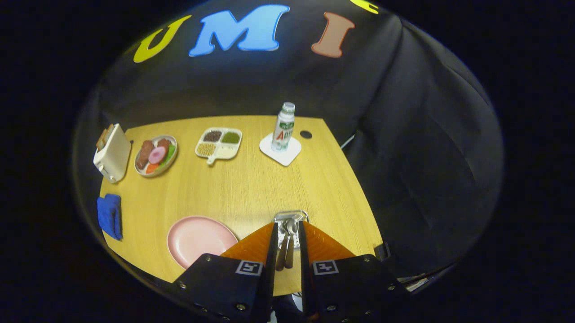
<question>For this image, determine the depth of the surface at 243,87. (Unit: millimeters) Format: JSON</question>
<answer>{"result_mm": 515}</answer>
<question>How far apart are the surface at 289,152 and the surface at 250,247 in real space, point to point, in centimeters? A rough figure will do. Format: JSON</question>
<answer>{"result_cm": 47}</answer>
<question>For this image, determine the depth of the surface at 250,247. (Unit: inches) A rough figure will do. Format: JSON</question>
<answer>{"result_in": 3}</answer>
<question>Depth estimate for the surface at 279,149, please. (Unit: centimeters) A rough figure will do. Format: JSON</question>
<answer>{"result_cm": 53}</answer>
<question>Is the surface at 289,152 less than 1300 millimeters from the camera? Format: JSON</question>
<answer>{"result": true}</answer>
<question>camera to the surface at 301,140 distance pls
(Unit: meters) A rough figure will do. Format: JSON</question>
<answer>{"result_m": 0.61}</answer>
